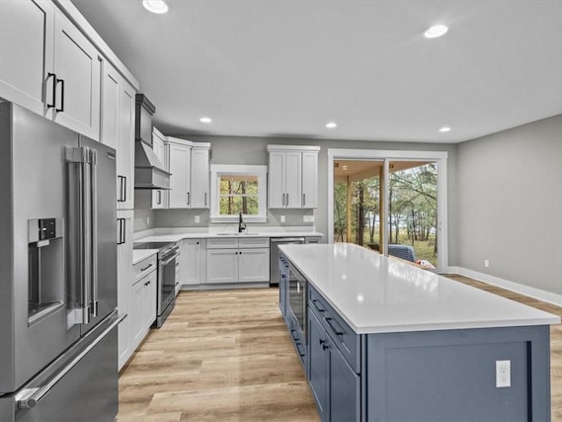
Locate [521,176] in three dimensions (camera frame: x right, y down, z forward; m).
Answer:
(3.68, -0.53, 4.72)

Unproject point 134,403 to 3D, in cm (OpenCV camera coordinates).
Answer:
(-98, 129, 208)

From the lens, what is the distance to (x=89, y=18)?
82.1 inches

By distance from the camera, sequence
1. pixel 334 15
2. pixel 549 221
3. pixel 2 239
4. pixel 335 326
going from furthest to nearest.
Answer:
pixel 549 221 > pixel 334 15 > pixel 335 326 > pixel 2 239

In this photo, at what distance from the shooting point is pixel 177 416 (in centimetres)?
196

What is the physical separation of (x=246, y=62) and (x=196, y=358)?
2.63 m

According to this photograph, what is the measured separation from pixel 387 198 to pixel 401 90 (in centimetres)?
281

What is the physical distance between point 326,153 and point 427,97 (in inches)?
91.6

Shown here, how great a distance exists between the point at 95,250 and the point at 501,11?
2.77 meters

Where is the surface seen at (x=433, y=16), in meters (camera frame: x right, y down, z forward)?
(1.02, -1.31, 2.07)

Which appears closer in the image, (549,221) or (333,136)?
(549,221)

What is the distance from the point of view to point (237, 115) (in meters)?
4.25

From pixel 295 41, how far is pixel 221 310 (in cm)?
311

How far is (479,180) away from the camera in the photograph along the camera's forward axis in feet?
18.1

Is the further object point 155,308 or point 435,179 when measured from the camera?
point 435,179

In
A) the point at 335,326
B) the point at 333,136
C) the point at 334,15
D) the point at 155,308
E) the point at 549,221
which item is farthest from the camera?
the point at 333,136

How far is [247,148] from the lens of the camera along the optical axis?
5.50m

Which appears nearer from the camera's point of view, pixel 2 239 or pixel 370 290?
pixel 2 239

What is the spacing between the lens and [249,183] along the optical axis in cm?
556

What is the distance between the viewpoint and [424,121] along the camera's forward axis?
14.7ft

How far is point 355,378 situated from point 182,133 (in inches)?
196

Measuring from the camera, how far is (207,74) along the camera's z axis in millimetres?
2997

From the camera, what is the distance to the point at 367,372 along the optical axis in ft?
3.72
